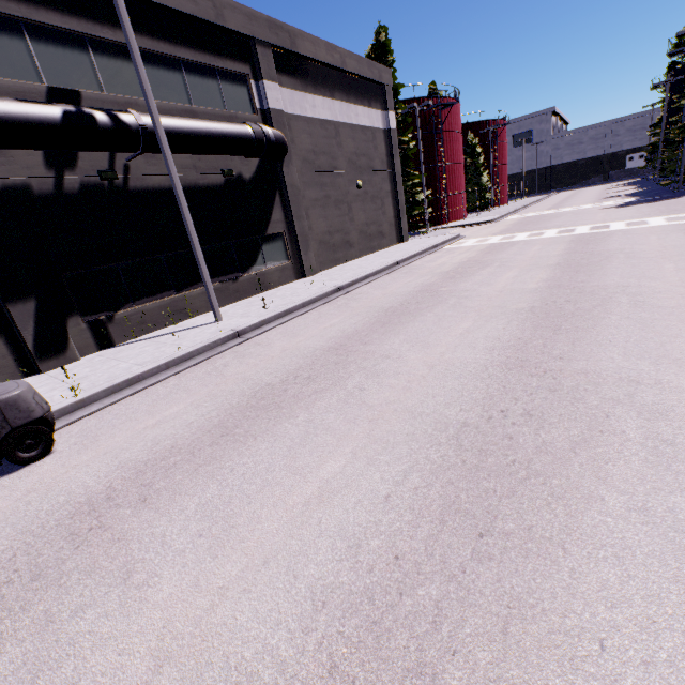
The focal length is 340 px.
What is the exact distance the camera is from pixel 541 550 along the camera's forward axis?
270 cm

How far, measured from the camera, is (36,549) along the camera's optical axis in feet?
12.1

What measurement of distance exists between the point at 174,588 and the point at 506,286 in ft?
33.6

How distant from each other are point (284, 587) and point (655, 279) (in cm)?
1028

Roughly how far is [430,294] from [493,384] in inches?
238

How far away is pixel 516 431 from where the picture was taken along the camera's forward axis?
13.3 ft

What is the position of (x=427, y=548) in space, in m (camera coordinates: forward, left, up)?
(2.89, -0.72, -1.74)

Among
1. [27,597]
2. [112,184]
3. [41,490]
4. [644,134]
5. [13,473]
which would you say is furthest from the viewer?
[644,134]

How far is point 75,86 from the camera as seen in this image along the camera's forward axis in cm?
981

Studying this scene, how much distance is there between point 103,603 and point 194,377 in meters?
5.15

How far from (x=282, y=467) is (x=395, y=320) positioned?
5.59 meters

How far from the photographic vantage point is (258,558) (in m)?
3.10

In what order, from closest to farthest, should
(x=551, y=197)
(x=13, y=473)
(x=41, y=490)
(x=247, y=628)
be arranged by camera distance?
(x=247, y=628), (x=41, y=490), (x=13, y=473), (x=551, y=197)

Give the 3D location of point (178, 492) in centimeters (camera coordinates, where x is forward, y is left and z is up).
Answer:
(413, 198, -181)

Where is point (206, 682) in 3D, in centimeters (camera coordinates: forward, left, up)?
(229, 91, -227)

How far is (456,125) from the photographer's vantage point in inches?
1459

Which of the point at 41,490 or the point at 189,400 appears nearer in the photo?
the point at 41,490

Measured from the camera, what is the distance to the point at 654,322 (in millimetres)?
6094

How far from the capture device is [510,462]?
3619mm

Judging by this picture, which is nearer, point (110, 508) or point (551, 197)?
point (110, 508)

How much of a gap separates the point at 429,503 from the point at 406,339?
4.53 m

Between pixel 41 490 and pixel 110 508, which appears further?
pixel 41 490

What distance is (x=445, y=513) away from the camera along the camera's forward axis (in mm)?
3184
